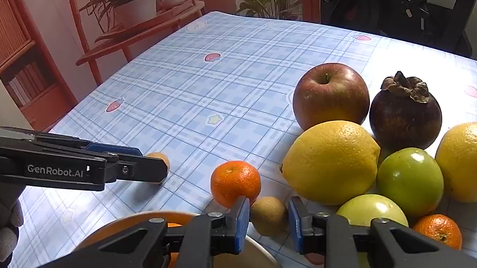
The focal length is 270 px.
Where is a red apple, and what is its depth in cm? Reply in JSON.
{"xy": [331, 91], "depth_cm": 19.1}
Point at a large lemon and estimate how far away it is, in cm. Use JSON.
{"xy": [469, 157], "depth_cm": 13.5}
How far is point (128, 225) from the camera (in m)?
0.167
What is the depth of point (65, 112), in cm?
71.9
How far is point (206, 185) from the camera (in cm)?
21.8
